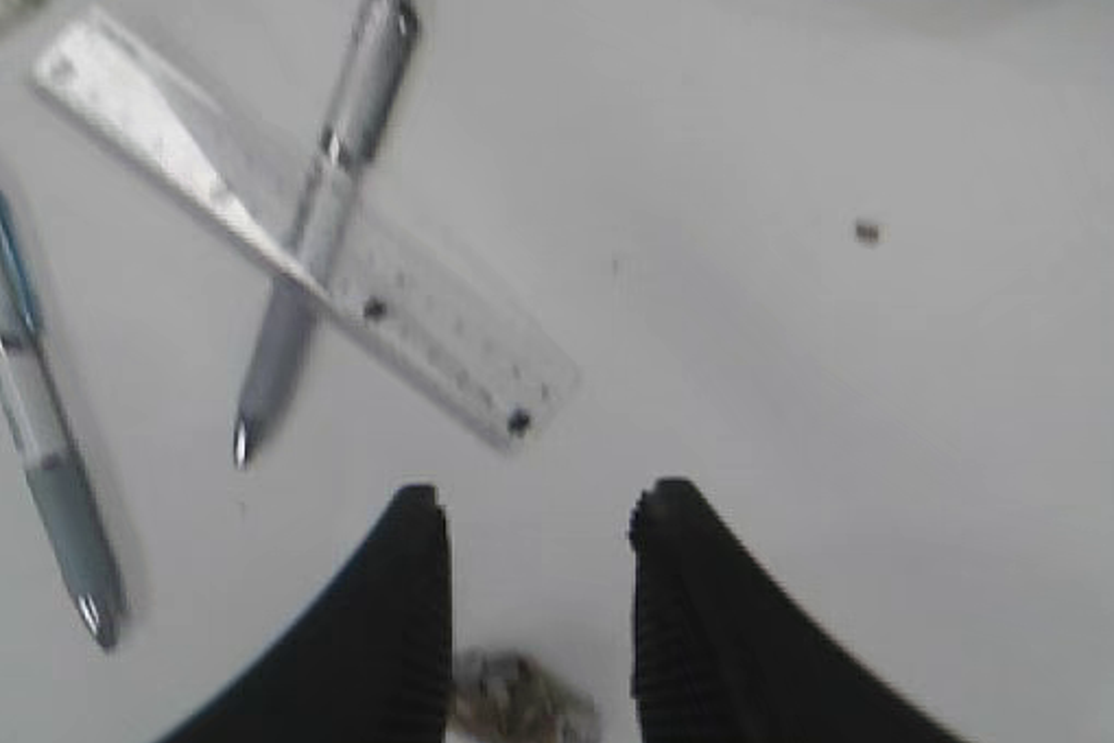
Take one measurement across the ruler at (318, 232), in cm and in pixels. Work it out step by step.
Physical size ≈ 16.7 cm
Opposite edges: (62, 31), (552, 416)
Size in the image = √((552 − 62)² + (416 − 31)²) = 623 px
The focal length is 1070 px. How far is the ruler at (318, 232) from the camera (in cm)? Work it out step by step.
Distance = focal length × physical size / size in the image = 1070 × 16.7 / 623 = 28.7 cm
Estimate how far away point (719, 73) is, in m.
0.285
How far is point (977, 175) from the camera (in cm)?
28.1
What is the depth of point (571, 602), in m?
0.290
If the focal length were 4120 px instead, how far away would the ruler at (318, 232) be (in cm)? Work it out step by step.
Distance = focal length × physical size / size in the image = 4120 × 16.7 / 623 = 110.4 cm
